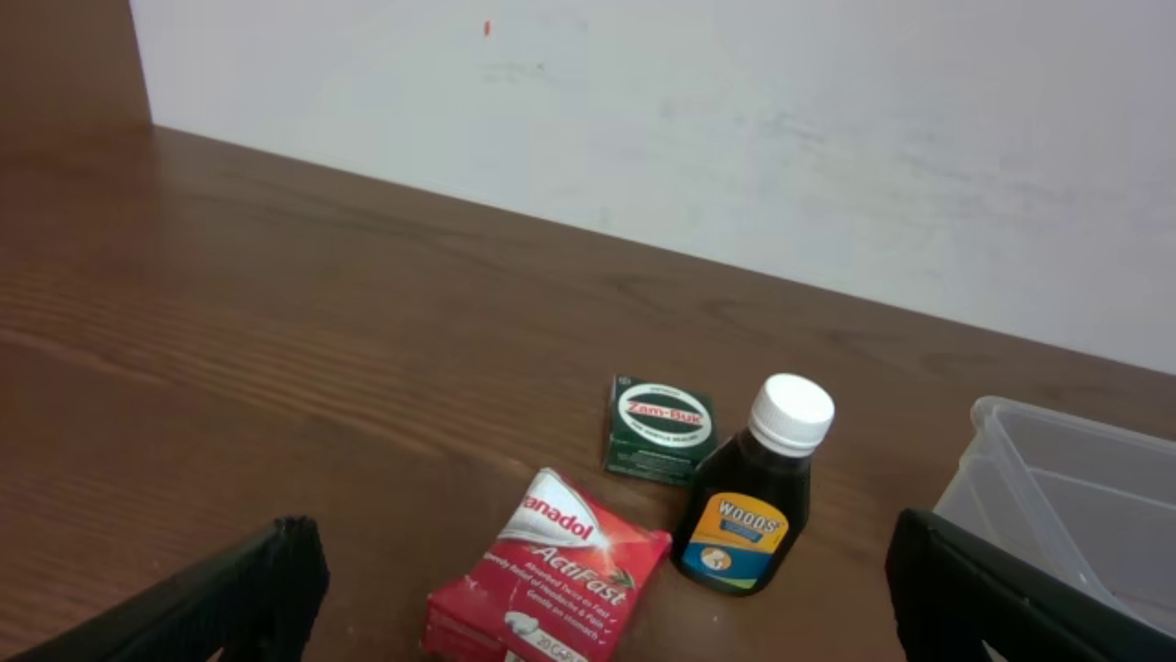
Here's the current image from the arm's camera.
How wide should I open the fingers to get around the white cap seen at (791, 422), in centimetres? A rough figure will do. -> Approximately 3 centimetres.
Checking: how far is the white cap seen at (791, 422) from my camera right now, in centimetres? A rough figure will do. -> About 23 centimetres.
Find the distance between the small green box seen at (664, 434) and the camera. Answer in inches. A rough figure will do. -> Somewhere near 13 inches.
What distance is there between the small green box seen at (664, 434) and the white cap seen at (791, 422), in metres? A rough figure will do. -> Estimated: 0.11 metres.
